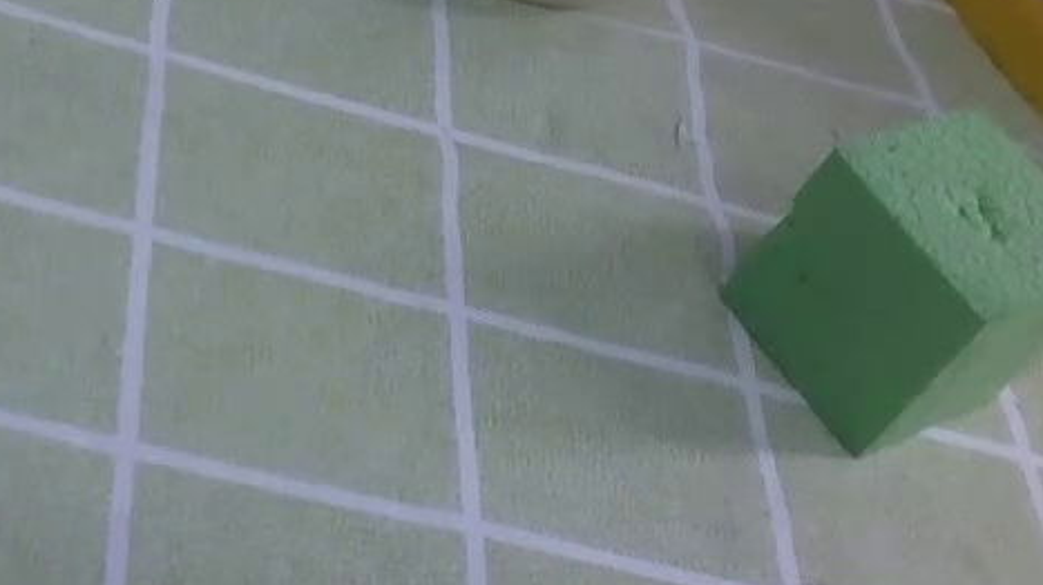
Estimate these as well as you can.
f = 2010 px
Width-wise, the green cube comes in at 5 cm.
